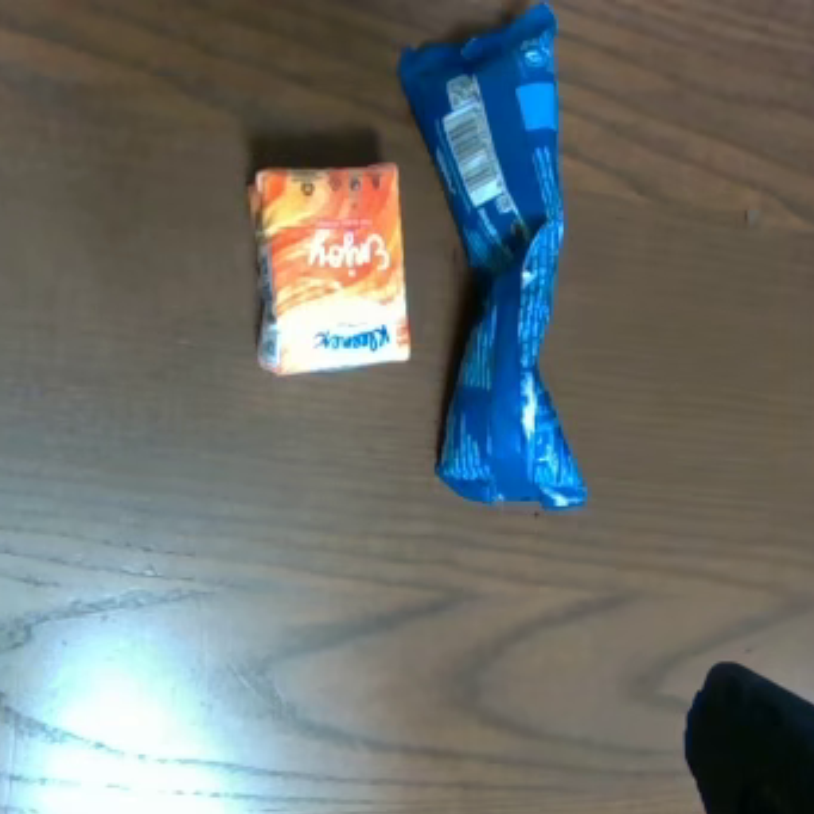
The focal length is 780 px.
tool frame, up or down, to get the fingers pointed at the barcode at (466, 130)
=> Up
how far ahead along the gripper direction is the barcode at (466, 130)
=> 9.5 inches
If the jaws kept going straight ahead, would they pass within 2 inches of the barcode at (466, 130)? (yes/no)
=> No
